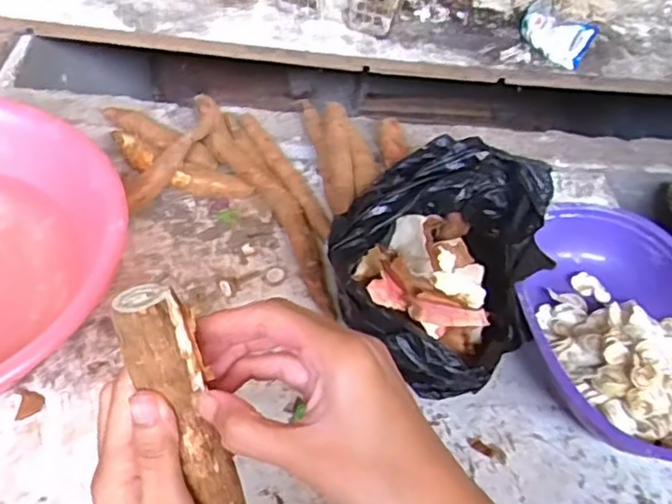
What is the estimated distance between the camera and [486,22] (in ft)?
3.640

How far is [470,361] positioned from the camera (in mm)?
664

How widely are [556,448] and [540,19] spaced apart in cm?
66.9

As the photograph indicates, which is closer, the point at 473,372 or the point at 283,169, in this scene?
the point at 473,372

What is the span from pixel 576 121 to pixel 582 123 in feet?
0.058

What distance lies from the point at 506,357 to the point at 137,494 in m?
0.514

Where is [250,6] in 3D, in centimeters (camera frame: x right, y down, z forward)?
(-13.9, -39.6, 104.5)

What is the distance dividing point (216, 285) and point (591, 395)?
39.1 cm

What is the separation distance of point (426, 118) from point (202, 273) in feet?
3.766

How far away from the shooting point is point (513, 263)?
70.1cm

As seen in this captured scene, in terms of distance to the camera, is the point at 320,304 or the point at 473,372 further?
the point at 320,304

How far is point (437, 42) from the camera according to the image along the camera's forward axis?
103.8cm

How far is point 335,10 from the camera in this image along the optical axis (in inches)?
40.27

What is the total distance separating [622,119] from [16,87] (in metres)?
1.148

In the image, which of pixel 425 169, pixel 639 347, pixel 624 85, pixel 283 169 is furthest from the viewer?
pixel 624 85

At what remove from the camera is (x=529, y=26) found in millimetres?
1041

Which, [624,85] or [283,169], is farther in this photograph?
[624,85]

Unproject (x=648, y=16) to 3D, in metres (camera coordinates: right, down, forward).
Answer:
(0.526, -0.400, 1.144)

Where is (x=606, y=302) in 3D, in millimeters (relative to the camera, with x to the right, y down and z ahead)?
(304, 56, 764)

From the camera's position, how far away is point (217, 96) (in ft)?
5.341

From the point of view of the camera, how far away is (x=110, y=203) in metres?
0.633

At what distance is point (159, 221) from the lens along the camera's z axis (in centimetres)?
77.2

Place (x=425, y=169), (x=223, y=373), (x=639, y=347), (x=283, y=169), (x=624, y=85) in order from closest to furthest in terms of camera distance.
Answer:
1. (x=223, y=373)
2. (x=639, y=347)
3. (x=425, y=169)
4. (x=283, y=169)
5. (x=624, y=85)
